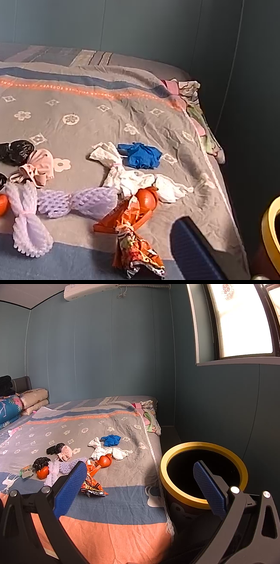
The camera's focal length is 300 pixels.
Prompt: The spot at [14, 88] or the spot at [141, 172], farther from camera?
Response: The spot at [14, 88]

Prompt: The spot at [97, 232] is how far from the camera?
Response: 17.6 inches

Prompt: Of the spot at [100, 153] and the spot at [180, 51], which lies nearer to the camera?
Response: The spot at [100, 153]

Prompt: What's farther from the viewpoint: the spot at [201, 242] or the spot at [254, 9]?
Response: The spot at [254, 9]

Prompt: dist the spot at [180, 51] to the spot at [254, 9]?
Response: 22.4 inches

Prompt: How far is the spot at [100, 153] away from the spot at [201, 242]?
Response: 21.6 inches

